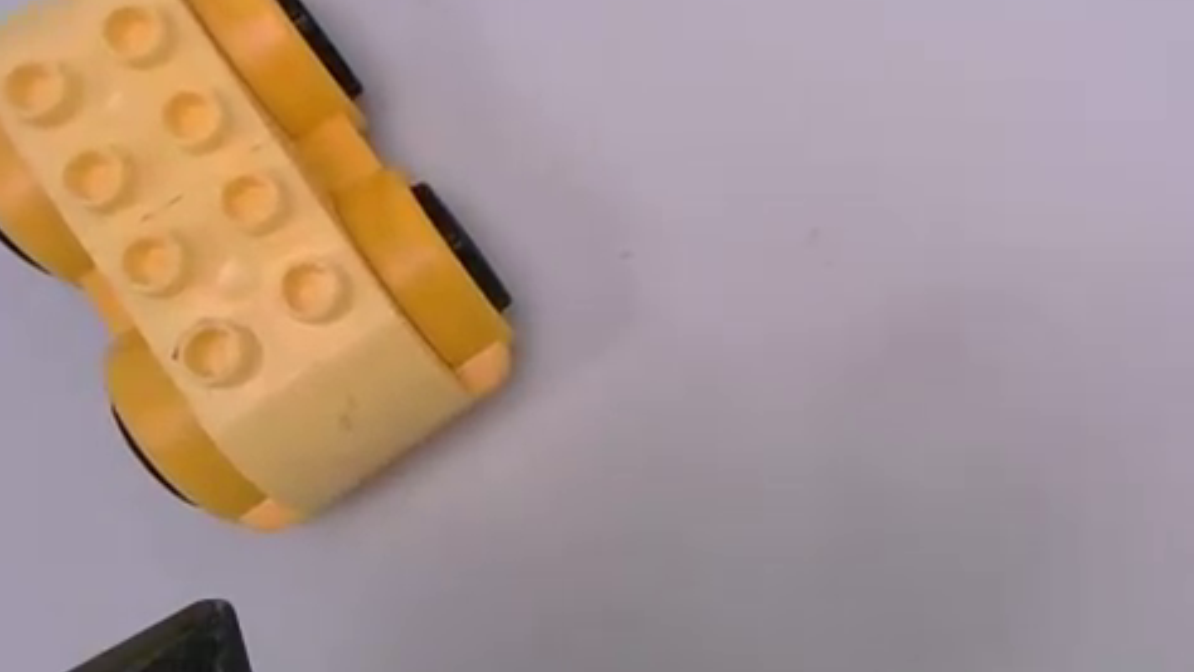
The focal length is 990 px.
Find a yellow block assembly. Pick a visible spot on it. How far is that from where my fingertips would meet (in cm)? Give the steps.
Where the fingertips would meet: pixel (733, 655), depth ~ 9.5 cm
Yellow block assembly: pixel (154, 129), depth ~ 14.4 cm
Forward = object depth - fingertip depth = 14.4 - 9.5 = 4.9 cm
Right of the fingertips ~ -8.5 cm
Down from the fingertips ~ -5.9 cm
Total distance = sqrt(forward**2 + right**2 + down**2) = sqrt(4.9**2 + (-8.5)**2 + (-5.9)**2) = 11.4 cm
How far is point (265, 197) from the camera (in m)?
0.144
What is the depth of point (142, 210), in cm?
14.3
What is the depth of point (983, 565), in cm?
18.8
